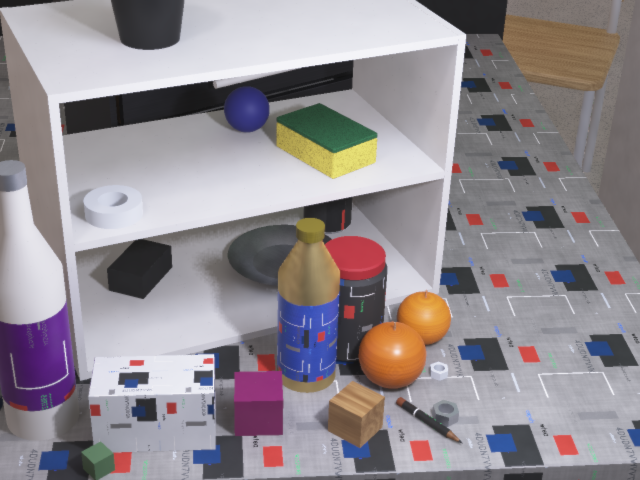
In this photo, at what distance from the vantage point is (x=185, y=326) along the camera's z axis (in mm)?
1278

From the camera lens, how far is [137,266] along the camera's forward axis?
1.323 meters

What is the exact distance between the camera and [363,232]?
1.472 metres

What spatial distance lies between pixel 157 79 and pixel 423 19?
13.23 inches

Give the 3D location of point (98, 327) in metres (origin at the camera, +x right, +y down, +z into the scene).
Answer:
(-0.262, 0.104, 1.271)

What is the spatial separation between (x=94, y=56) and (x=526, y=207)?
71.6 centimetres

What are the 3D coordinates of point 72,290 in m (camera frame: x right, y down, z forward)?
(-0.262, 0.054, 1.139)

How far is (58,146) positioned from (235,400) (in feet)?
1.026

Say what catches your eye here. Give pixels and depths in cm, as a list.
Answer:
- bottle (308, 311): 113.7 cm
- box (139, 268): 131.9 cm

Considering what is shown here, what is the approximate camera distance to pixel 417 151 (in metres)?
1.313

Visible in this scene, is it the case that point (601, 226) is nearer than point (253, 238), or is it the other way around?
point (253, 238)

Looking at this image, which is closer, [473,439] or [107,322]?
[473,439]

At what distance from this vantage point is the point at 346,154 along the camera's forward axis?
4.070 feet

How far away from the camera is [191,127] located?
1.351 m

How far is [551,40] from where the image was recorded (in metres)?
3.082

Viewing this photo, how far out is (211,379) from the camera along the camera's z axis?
3.579 ft

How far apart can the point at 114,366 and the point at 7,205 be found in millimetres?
210

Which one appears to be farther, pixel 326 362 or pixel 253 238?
pixel 253 238
